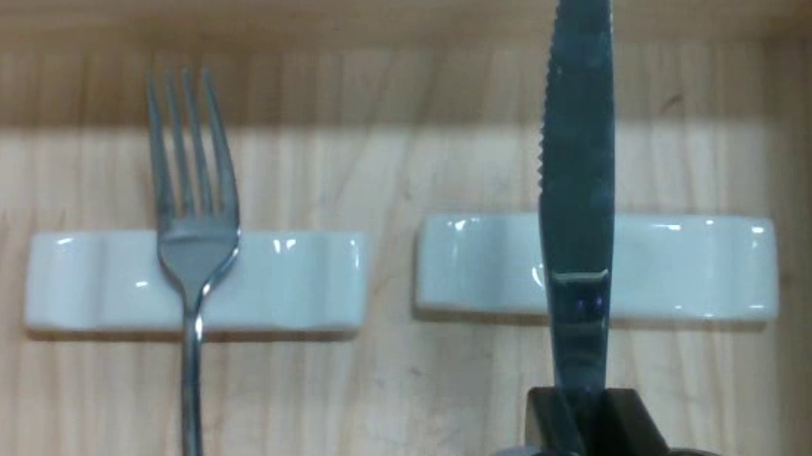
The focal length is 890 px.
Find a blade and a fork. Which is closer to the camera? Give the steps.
Blade: at (575, 205), depth ≈ 17.3 cm
Fork: at (199, 222), depth ≈ 28.2 cm
Depths: 17.3 < 28.2
Answer: blade
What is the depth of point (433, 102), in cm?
29.4
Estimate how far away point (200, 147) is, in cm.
28.6
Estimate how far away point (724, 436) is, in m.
0.27
